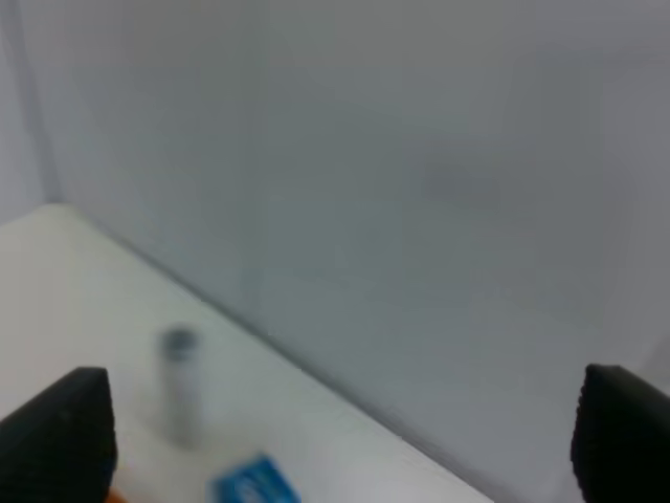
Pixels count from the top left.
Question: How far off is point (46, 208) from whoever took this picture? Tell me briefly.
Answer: The distance from the camera to point (46, 208) is 0.914 m.

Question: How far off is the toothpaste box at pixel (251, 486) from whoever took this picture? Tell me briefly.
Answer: The distance from the camera to the toothpaste box at pixel (251, 486) is 0.550 m.

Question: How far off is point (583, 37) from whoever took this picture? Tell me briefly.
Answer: The distance from the camera to point (583, 37) is 0.347 m.

